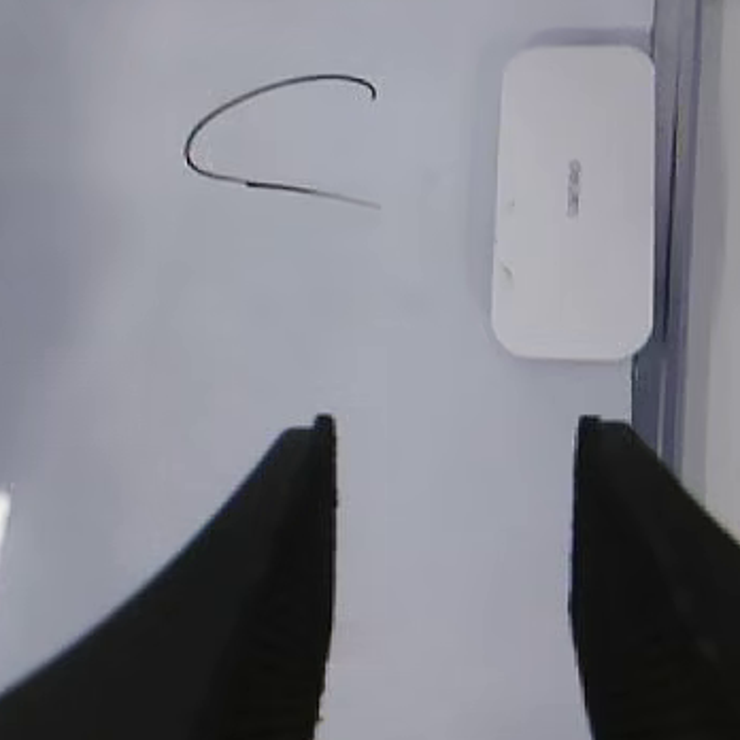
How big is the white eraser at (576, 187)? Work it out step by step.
Actual size ≈ 12.9 cm
Endpoints: (571, 357), (581, 45)
Size in pixels = √((581 − 571)² + (357 − 45)²) = 312 px
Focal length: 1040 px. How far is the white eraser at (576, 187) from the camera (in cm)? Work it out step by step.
Depth = focal length × actual size / size in pixels = 1040 × 12.9 / 312 = 43.0 cm
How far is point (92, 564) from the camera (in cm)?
42.3
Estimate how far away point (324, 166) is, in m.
0.453
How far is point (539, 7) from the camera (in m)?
0.458
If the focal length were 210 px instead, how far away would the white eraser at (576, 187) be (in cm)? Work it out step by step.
Depth = focal length × actual size / size in pixels = 210 × 12.9 / 312 = 8.7 cm
